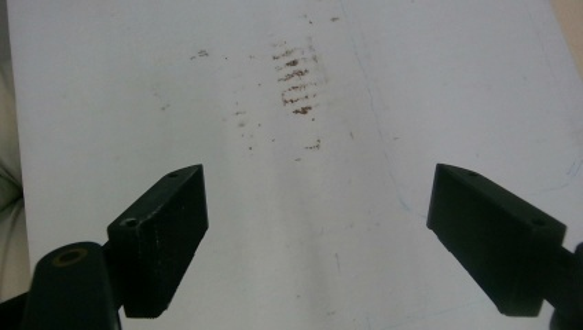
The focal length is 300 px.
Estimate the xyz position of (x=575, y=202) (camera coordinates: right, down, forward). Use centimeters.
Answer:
(24.9, 3.4, 26.1)

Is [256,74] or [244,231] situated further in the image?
[256,74]

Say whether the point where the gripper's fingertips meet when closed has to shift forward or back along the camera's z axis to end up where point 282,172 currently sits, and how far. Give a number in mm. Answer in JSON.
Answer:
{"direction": "forward", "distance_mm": 140}

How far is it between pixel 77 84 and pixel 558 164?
1.413ft

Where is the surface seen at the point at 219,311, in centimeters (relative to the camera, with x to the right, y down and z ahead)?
(-5.6, 11.5, 23.3)

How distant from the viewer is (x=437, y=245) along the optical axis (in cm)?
24.9

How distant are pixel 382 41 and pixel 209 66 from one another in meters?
0.160

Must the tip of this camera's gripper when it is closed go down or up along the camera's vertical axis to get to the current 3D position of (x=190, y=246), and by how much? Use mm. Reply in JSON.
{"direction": "down", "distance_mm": 18}

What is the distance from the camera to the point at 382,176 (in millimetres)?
256

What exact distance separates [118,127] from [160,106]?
3.8cm

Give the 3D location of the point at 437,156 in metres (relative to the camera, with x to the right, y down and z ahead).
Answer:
(0.129, -0.007, 0.261)

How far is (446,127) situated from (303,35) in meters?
0.153

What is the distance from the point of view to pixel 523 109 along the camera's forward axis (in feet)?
0.893

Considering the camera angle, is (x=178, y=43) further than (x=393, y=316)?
Yes

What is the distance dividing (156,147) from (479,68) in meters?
0.300

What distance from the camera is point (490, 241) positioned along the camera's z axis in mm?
74

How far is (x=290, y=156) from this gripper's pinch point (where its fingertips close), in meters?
0.143

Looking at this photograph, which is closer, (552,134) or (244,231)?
(244,231)

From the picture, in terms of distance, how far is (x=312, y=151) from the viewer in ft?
0.841

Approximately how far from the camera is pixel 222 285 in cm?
23.6

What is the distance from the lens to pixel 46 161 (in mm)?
246

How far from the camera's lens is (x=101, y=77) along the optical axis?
0.259 metres

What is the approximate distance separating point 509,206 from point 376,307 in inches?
7.83

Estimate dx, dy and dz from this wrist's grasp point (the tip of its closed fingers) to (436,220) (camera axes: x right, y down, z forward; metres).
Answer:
(0.038, 0.012, -0.016)

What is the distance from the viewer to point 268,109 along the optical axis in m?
0.261
